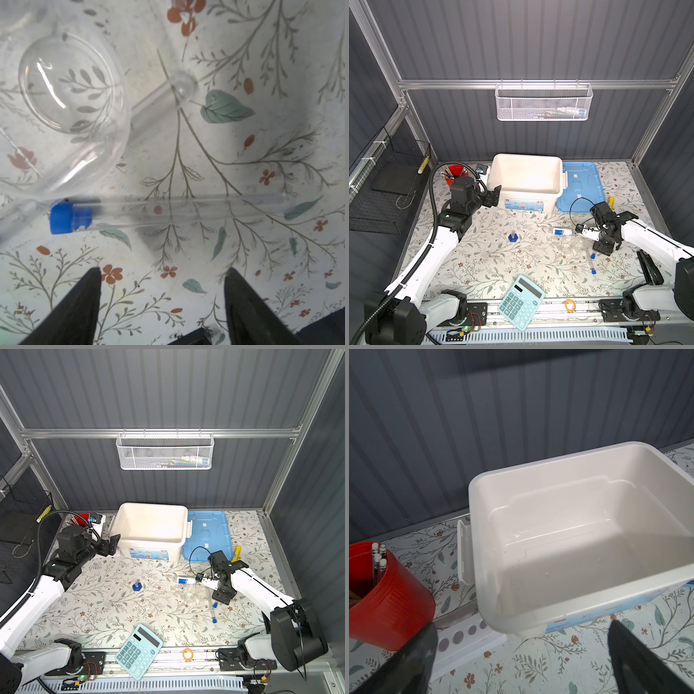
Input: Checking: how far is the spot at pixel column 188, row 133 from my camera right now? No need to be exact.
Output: 4 inches.
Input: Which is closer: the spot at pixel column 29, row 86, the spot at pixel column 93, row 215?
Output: The spot at pixel column 29, row 86.
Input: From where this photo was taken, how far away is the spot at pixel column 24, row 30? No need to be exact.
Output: 3 inches.
